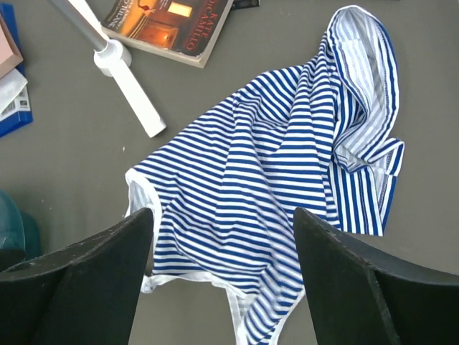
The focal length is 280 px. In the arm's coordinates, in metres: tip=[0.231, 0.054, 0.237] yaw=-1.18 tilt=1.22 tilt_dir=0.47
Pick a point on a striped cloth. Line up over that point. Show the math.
Striped cloth: pixel (298, 139)
Where the gripper would land: (257, 245)
Error right in the picture ~ 0.056 m
Error up in the picture ~ 0.125 m
Picture right, in the arm's axes = (cos(yaw), sin(yaw)) = (cos(-1.18), sin(-1.18)) = (0.381, -0.925)
Picture up, in the arm's axes = (-sin(yaw), cos(yaw)) = (0.925, 0.381)
Move = error right * picture right + error up * picture up = 0.056 * (0.381, -0.925) + 0.125 * (0.925, 0.381) = (0.137, -0.004) m
Target = tip + move = (0.231, 0.054) + (0.137, -0.004) = (0.368, 0.050) m
Distance to move = sqrt(0.137**2 + (-0.004)**2) = 0.137 m
Lined up before the move (within 0.02 m)? 0.137 >= 0.02, so no
